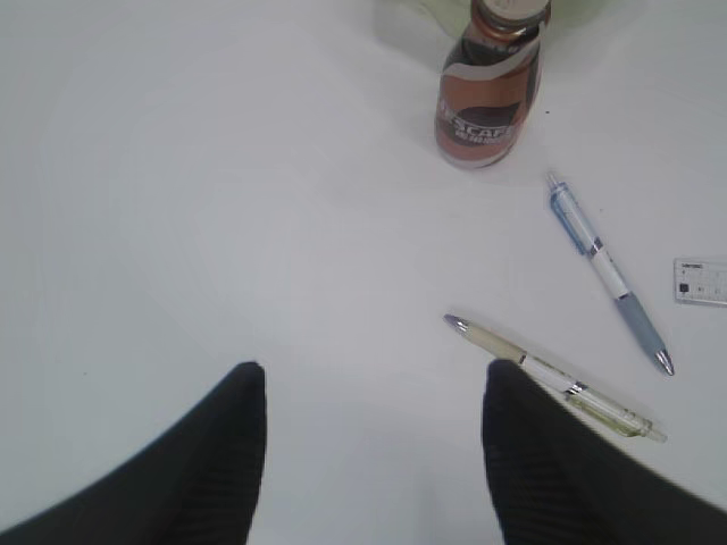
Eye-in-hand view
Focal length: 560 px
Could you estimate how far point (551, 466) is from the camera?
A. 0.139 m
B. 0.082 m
B
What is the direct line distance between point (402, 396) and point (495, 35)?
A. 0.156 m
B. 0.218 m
B
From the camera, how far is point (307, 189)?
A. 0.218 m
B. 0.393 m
B
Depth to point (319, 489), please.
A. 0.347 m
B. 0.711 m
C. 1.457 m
A
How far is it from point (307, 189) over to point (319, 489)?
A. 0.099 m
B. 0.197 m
B
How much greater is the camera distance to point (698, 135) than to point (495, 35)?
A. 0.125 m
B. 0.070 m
A
